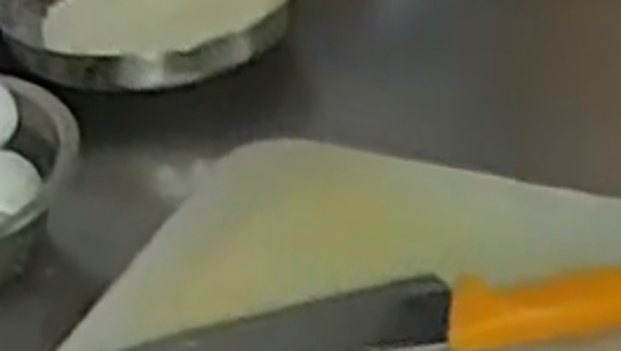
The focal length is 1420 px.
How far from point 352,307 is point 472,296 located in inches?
2.28

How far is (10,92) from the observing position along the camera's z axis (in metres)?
0.806

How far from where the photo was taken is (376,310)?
2.189 feet

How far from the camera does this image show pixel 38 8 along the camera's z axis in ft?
3.215

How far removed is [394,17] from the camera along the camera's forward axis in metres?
1.158

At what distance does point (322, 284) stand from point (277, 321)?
120 millimetres

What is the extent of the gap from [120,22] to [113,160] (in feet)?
0.561

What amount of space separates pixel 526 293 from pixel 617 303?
44 millimetres

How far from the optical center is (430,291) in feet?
2.215

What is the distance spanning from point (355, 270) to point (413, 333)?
125mm

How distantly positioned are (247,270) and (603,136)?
615 mm

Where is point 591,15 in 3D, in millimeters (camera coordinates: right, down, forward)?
(224, -128, 1120)

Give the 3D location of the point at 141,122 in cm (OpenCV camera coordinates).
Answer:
(-10.3, -3.2, 87.0)

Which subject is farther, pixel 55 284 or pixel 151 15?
pixel 151 15

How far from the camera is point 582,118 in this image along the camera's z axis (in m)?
1.283

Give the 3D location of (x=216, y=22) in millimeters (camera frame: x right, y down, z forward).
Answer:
(-68, -112, 1034)

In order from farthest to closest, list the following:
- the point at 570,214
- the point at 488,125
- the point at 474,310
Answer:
the point at 488,125
the point at 570,214
the point at 474,310

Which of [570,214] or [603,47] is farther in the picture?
[603,47]

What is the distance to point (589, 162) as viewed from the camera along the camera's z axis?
135.5 centimetres

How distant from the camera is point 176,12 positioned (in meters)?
1.001

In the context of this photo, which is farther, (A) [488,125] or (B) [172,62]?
(A) [488,125]

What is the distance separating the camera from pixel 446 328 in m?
0.648

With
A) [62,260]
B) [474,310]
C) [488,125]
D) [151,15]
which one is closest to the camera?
[474,310]
